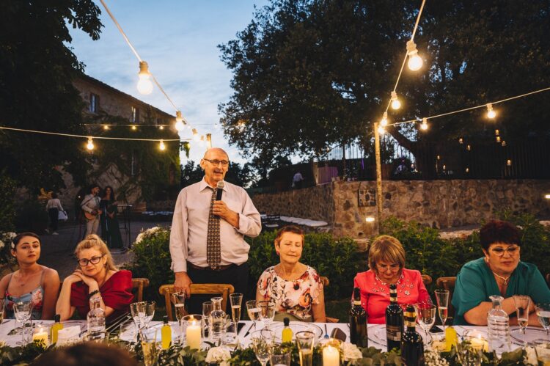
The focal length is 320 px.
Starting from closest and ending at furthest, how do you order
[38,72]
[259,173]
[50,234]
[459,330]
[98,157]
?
[459,330], [38,72], [50,234], [98,157], [259,173]

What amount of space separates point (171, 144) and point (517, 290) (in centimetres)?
2286

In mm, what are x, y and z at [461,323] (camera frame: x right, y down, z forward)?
(1522, 1148, 2637)

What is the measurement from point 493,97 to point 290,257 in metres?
10.4

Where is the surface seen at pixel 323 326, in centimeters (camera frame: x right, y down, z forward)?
(35, 104, 235)

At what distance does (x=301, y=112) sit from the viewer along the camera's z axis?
1091 centimetres

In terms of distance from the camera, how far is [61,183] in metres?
9.45

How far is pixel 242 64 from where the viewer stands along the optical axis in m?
12.5

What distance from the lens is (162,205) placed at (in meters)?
25.2

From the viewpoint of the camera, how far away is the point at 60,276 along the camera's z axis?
22.7ft

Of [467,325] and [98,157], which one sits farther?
[98,157]

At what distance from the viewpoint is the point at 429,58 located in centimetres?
1030

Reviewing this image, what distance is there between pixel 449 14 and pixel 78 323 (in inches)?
509

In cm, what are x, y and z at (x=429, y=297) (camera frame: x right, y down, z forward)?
(131, 97, 275)

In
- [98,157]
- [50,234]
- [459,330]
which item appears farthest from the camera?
[98,157]

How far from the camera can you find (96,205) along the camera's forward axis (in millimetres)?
9117

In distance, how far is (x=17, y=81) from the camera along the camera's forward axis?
8.84 m

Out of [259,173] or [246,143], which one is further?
[259,173]

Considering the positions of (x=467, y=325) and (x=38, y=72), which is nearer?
(x=467, y=325)

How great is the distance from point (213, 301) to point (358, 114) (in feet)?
32.3

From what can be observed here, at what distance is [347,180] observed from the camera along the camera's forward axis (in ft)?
33.9

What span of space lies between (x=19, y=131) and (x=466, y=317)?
1046cm

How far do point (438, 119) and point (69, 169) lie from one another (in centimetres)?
1225
